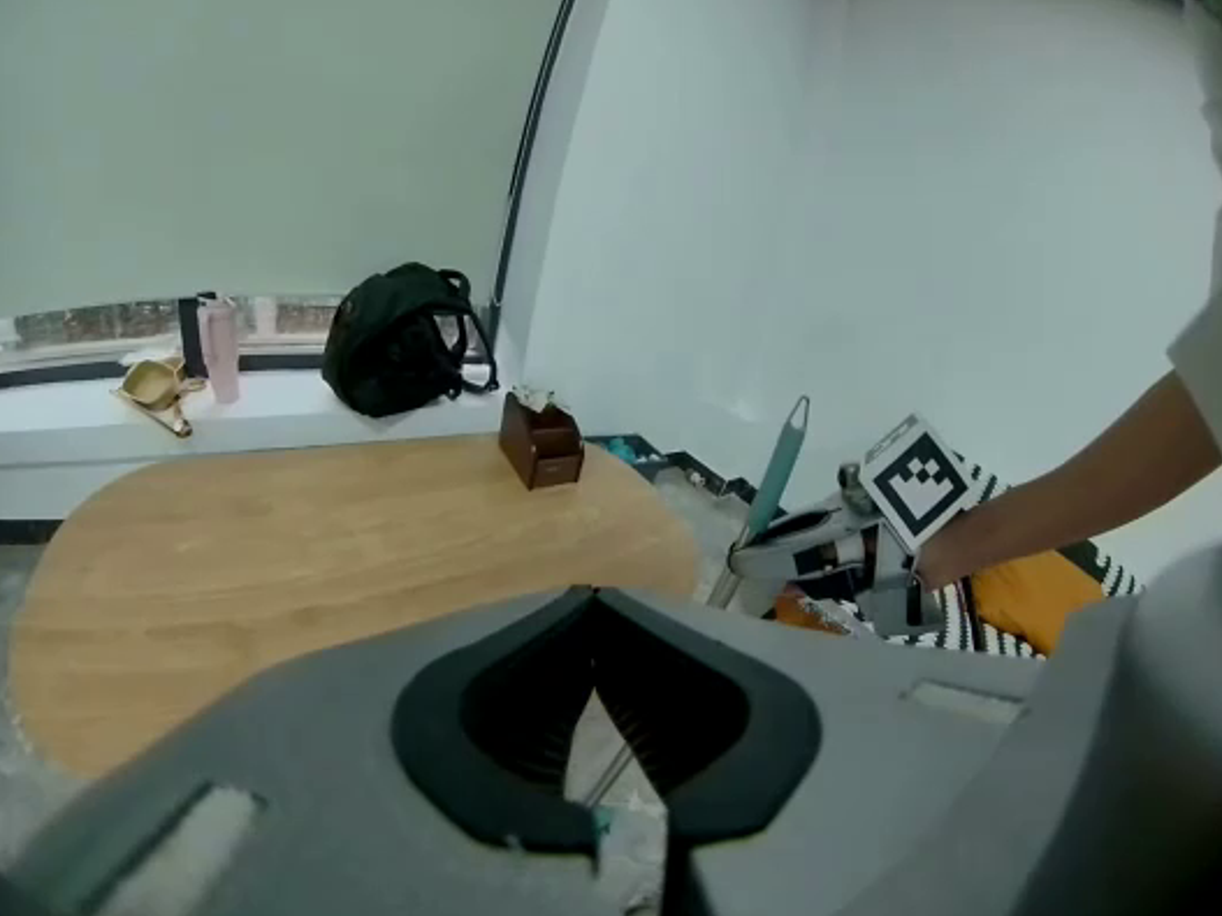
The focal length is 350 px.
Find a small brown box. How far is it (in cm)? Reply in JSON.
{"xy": [541, 441], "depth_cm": 59.0}
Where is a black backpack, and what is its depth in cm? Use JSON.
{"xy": [399, 337], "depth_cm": 72.9}
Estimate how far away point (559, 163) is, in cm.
78.9
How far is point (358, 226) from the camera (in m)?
0.761
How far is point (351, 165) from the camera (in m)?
0.675
